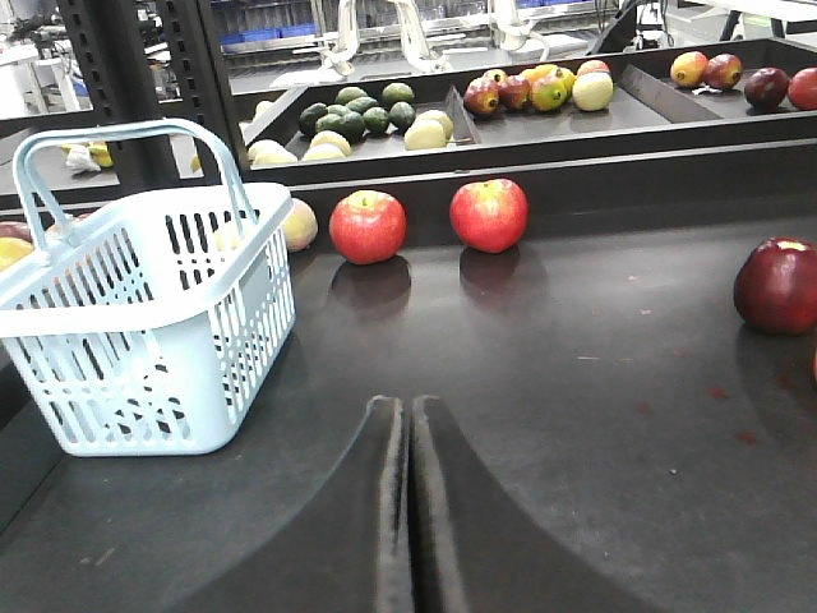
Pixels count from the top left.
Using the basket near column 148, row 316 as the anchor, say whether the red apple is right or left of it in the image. Right
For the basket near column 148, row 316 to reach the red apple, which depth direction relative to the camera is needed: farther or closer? Farther
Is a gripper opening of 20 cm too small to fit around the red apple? No
